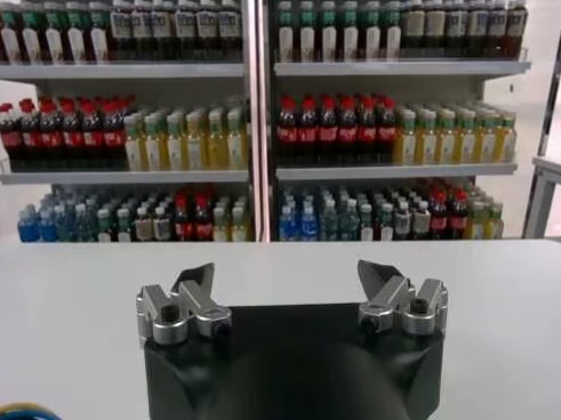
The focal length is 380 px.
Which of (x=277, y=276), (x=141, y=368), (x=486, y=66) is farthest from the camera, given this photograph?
(x=486, y=66)

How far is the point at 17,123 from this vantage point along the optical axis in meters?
1.356

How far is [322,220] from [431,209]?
0.410 m

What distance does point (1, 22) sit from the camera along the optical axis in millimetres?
1289

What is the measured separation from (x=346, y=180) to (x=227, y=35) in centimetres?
72.9

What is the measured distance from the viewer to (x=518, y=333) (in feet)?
1.171

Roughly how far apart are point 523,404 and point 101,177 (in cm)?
138.0

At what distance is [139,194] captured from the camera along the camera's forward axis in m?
1.654

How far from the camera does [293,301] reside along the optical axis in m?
0.419

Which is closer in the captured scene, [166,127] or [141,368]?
[141,368]

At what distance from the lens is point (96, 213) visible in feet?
4.804

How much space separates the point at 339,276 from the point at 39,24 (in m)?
1.386

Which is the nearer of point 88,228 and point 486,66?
point 486,66

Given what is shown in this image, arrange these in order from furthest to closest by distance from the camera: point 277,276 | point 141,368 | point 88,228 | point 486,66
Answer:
point 88,228, point 486,66, point 277,276, point 141,368

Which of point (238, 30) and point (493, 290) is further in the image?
point (238, 30)

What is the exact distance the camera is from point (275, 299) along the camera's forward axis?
1.394 ft

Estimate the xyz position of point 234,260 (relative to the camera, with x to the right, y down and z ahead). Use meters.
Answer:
(-0.061, 0.069, 0.517)

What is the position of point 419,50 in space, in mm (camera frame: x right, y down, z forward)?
(485, -552, 1296)

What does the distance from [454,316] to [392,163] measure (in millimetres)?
1054

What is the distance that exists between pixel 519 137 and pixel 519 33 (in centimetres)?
37.7

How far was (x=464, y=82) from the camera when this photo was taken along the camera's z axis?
5.225ft

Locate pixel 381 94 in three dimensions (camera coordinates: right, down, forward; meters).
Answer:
(0.419, -0.481, 1.562)

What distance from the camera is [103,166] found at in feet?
4.561
